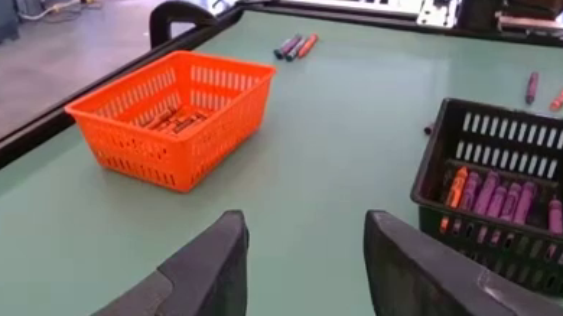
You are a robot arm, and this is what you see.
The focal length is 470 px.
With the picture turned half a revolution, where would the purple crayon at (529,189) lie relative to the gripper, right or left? Left.
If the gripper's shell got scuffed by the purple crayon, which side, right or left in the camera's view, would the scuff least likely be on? Left.
